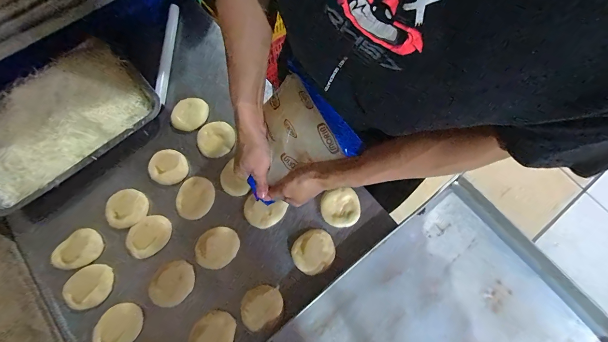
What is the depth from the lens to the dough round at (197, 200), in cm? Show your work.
Edge pixels: (195, 176), (195, 219)
True span parallel to the image plane ≈ 8.1 cm
Apparent span = 219 - 176 = 43 px
Focal length ≈ 290 px
Distance = focal length · true span / apparent span = 290 · 8.1 / 43 = 54.6 cm
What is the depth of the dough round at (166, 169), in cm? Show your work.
Edge pixels: (147, 167), (189, 167)
True span parallel to the image plane ≈ 8.0 cm
Apparent span = 189 - 147 = 42 px
Distance = focal length · true span / apparent span = 290 · 8.0 / 42 = 55.2 cm
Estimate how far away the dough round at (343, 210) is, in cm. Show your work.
Edge pixels: (320, 207), (360, 207)
True span parallel to the image plane ≈ 7.5 cm
Apparent span = 360 - 320 = 40 px
Distance = focal length · true span / apparent span = 290 · 7.5 / 40 = 54.4 cm
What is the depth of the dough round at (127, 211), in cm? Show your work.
Edge pixels: (105, 208), (148, 208)
True span parallel to the image plane ≈ 8.1 cm
Apparent span = 148 - 105 = 43 px
Distance = focal length · true span / apparent span = 290 · 8.1 / 43 = 54.6 cm
